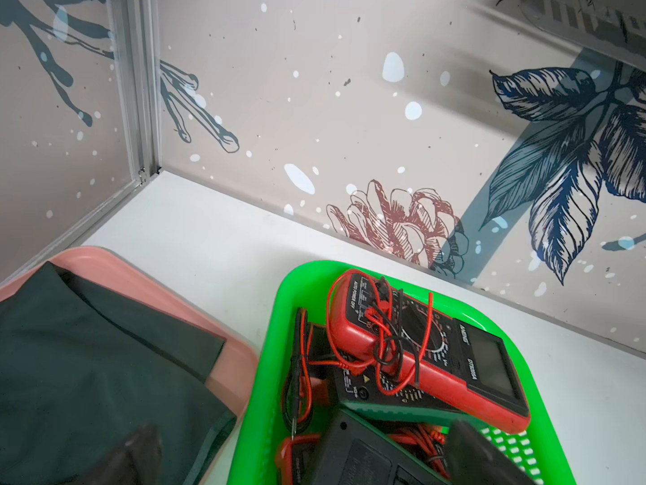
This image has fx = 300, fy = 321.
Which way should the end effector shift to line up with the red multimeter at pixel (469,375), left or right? With the gripper as reference, the red multimeter at pixel (469,375) sits to the right.
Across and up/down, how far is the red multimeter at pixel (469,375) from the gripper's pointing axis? In the end effector's frame, pointing the fingers straight at the red multimeter at pixel (469,375) calls for a shift of 5.6 in right and 4.3 in down.
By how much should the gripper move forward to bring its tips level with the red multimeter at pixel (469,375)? Depth-wise, along the approach, the red multimeter at pixel (469,375) lies in front of the fingers by 5.0 in.
